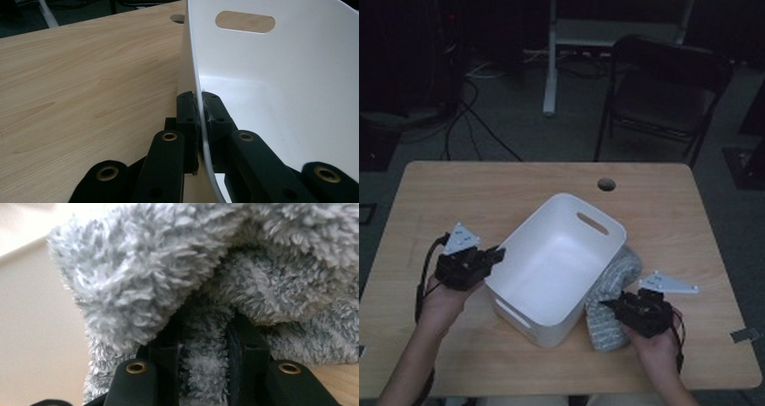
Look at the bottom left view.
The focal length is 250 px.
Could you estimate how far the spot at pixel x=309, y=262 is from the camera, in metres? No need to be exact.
0.08 meters

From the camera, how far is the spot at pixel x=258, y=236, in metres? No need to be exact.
0.08 meters

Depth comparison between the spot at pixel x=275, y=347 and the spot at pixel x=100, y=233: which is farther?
the spot at pixel x=275, y=347

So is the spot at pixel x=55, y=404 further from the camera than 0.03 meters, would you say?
yep

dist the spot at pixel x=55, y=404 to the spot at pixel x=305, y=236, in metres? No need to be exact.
0.08 meters

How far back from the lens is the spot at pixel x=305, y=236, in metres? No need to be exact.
0.07 meters

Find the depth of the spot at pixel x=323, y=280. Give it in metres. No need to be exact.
0.08 meters

